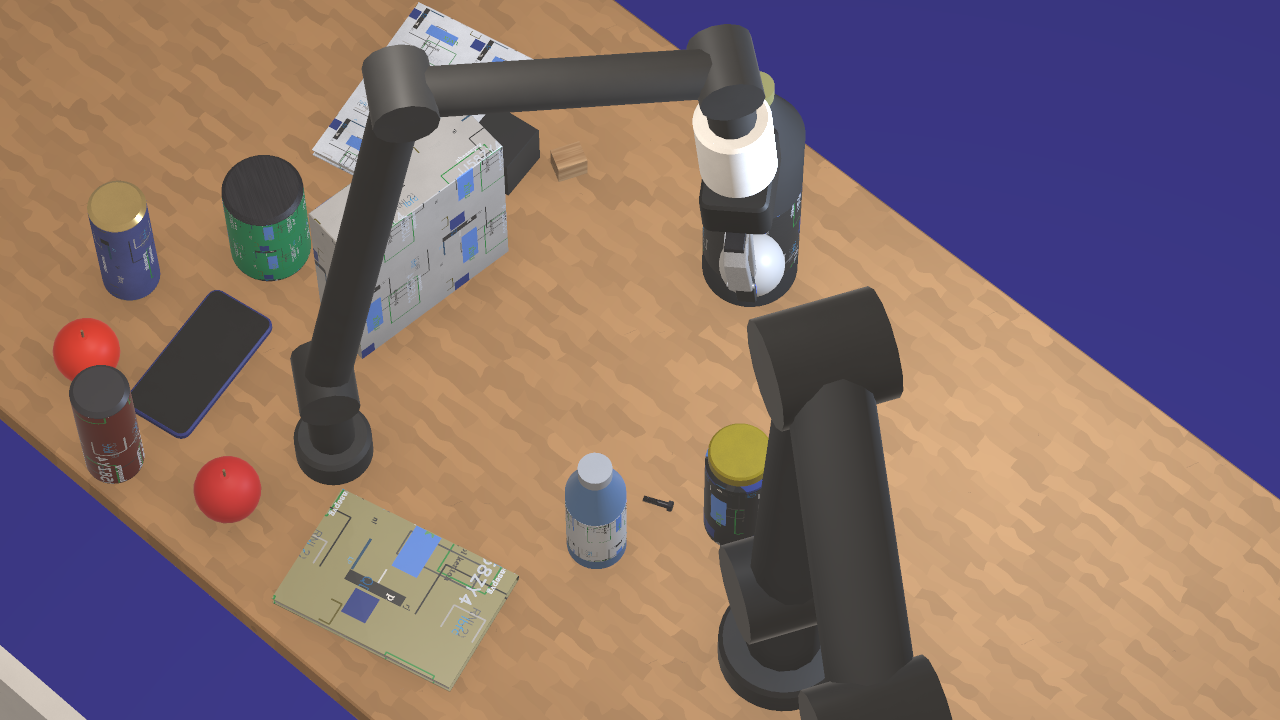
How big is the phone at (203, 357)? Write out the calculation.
True span ≈ 14.2 cm
Edge pixels: (152, 423), (244, 305)
Apparent span = √((244 − 152)² + (423 − 305)²) = 150 px
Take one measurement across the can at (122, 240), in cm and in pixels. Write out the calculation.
True span ≈ 5.2 cm
Edge pixels: (95, 246), (152, 235)
Apparent span = √((152 − 95)² + (246 − 235)²) = 58 px
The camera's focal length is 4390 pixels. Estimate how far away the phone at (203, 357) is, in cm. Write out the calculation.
Depth = focal length × true span ÷ apparent span = 4390 × 14.2 ÷ 150 = 415.6 cm
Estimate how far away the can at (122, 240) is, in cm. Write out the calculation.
Depth = focal length × true span ÷ apparent span = 4390 × 5.2 ÷ 58 = 393.6 cm
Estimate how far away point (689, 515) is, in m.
3.916
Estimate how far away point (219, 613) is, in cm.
473.4
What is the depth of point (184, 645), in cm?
471.6
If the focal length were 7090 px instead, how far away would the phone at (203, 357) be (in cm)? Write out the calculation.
Depth = focal length × true span ÷ apparent span = 7090 × 14.2 ÷ 150 = 671.2 cm
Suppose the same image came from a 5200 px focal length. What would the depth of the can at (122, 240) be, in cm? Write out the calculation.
Depth = focal length × true span ÷ apparent span = 5200 × 5.2 ÷ 58 = 466.2 cm
